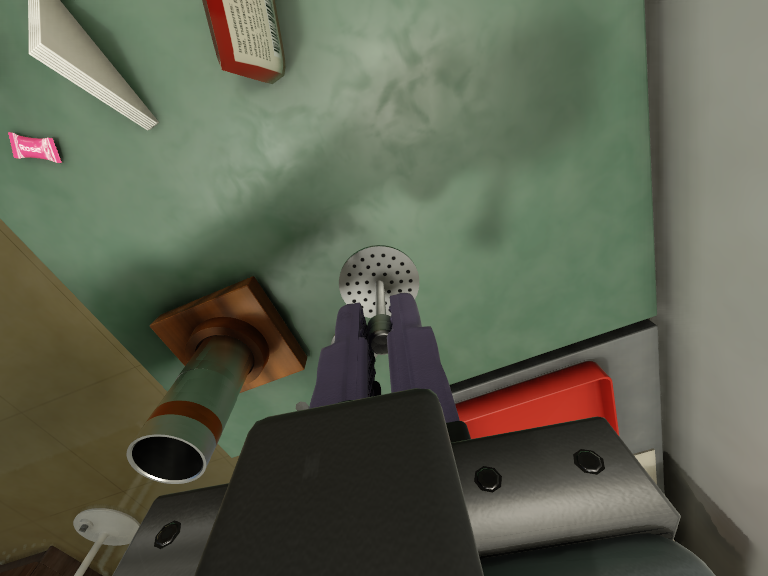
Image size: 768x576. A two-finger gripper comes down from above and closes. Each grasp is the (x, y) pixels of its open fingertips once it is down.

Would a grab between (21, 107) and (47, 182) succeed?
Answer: Yes

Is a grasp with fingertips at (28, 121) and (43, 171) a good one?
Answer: Yes

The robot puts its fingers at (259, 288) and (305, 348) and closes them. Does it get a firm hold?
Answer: No

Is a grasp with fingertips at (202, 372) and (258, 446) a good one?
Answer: No

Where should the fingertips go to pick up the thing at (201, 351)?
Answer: [[128, 416], [241, 427]]

